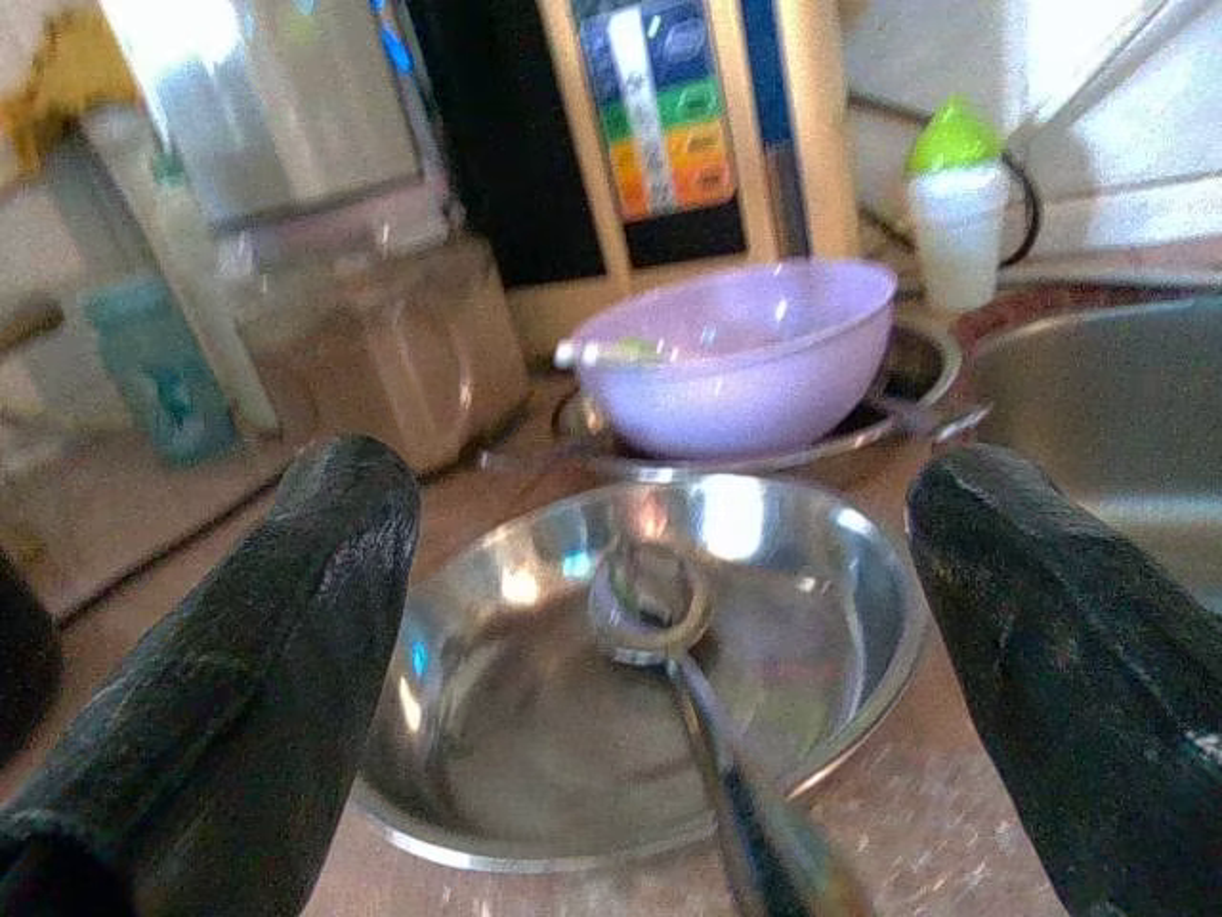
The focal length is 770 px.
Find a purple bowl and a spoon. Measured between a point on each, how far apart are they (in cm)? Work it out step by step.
Purple bowl: pixel (778, 386), depth ≈ 28.4 cm
Spoon: pixel (652, 602), depth ≈ 24.5 cm
Difference in the image plane ≈ 8.7 cm
Depth difference = 28.4 - 24.5 = 3.9 cm
Straight-line distance = √(difference in the image plane² + depth difference²) = √(8.7² + 3.9²) = 9.5 cm
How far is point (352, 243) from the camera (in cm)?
36.0
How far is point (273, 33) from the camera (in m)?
0.327
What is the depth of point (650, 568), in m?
0.259
